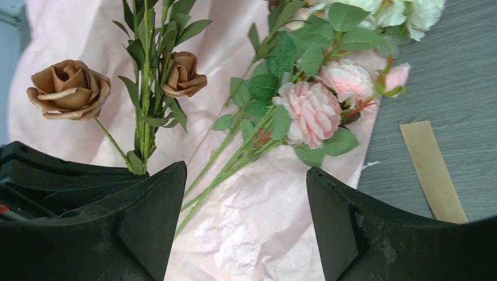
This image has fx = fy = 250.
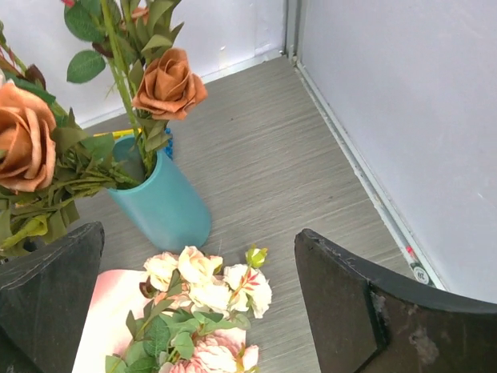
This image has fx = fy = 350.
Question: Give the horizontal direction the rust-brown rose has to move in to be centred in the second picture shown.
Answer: Right

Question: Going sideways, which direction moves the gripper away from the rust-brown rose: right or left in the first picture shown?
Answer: Right

